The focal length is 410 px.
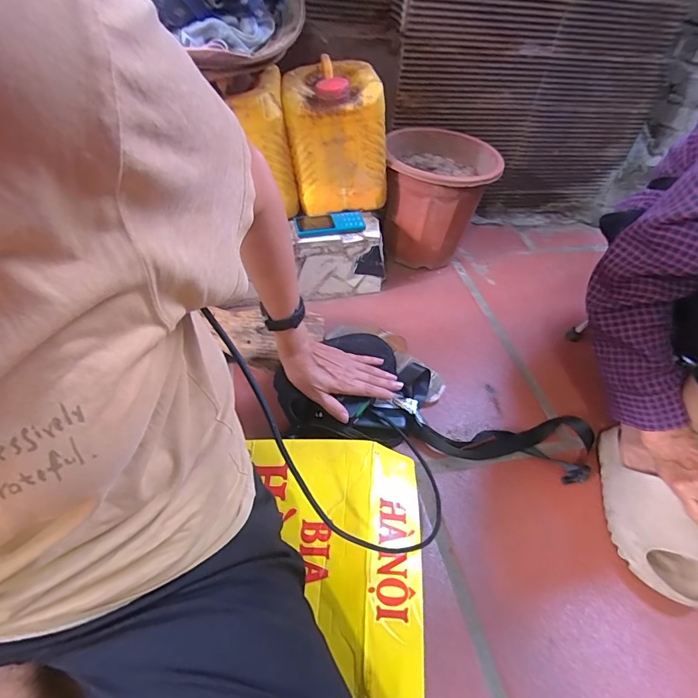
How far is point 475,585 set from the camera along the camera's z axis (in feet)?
1.607

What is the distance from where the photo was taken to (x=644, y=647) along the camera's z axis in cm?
46.3

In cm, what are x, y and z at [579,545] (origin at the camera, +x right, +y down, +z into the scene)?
(30.0, 25.7, 53.3)

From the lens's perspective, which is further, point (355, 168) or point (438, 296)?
point (438, 296)

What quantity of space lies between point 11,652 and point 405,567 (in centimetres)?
34.0

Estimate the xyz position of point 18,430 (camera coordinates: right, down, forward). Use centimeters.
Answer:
(-14.5, 3.6, 18.0)

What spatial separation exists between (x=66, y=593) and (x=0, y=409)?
19.8cm

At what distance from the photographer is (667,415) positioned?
1.716 ft

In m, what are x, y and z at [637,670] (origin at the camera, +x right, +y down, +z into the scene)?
(0.314, 0.350, 0.446)

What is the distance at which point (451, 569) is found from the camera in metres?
0.500

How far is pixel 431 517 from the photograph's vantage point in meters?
0.543

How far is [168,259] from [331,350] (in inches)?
15.43

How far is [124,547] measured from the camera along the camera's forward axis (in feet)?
1.006

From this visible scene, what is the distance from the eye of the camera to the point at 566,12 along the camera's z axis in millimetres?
837

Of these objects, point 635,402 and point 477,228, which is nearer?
point 635,402

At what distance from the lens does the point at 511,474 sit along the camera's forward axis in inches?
23.29

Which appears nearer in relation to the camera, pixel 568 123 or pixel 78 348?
pixel 78 348

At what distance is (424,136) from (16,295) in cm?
89.5

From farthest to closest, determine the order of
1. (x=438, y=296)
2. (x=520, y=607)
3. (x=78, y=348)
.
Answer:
(x=438, y=296) → (x=520, y=607) → (x=78, y=348)

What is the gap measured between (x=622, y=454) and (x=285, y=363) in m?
0.495

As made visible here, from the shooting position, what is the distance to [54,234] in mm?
143

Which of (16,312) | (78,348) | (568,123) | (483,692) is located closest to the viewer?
(16,312)

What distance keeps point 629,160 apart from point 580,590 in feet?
3.831
